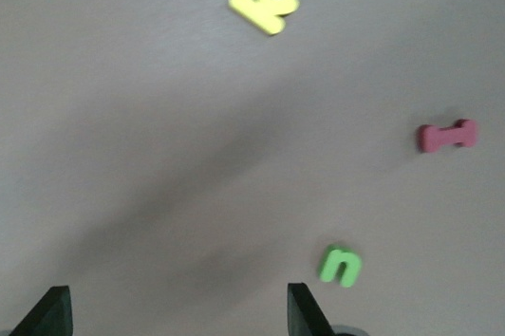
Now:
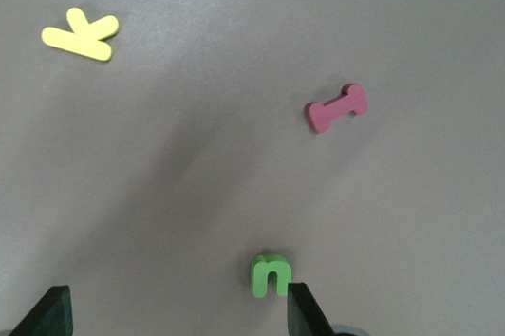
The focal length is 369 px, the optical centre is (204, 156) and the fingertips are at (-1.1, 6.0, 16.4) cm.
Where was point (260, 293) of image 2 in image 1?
[327, 278]
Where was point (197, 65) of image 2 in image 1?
[340, 61]
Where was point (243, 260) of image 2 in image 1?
[318, 246]
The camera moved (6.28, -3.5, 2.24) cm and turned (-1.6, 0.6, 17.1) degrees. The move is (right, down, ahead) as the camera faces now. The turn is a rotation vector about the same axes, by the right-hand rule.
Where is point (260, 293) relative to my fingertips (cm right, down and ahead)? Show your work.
Match in image 1: (327, 278)
Lens distortion: small
Corrected for the turn = (327, 278) rotated by (1.6, -0.6, -17.1) degrees = (350, 226)
Shift in x = 350 - 260 = 90 px
Pixels from centre = 350 - 204 = 146 px
Depth = (focal length × move right - pixels from centre × move ahead) / shift = (369 × 6.28 - 146 × 2.24) / 90 = (2317.32 - 327.04) / 90 = 1990.28 / 90 = 22.1 cm
Right of the camera = (x - centre x) × depth / focal length = (260 - 204) × 22.1 / 369 = 3.4 cm
Down from the camera = (y - centre y) × depth / focal length = (293 - 156) × 22.1 / 369 = 8.2 cm
Offset = (right, down, depth) - fingertips = (3.4, 8.2, 22.1) - (-1.1, 6.0, 16.4) = (4.5, 2.2, 5.7) cm
Between the fingers? no
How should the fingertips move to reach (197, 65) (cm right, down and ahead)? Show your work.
Match in image 1: (340, 61)
Lens distortion: small
Corrected for the turn = (340, 61) rotated by (1.6, -0.6, -17.1) degrees = (301, 15)
Shift in x = 301 - 197 = 104 px
Pixels from centre = 301 - 204 = 97 px
Depth = (focal length × move right - pixels from centre × move ahead) / shift = (369 × 6.28 - 97 × 2.24) / 104 = (2317.32 - 217.28) / 104 = 2100.04 / 104 = 20.2 cm
Right of the camera = (x - centre x) × depth / focal length = (197 - 204) × 20.2 / 369 = -0.4 cm
Down from the camera = (y - centre y) × depth / focal length = (65 - 156) × 20.2 / 369 = -5.0 cm
Offset = (right, down, depth) - fingertips = (-0.4, -5.0, 20.2) - (-1.1, 6.0, 16.4) = (0.7, -11.0, 3.8) cm
Between the fingers? no
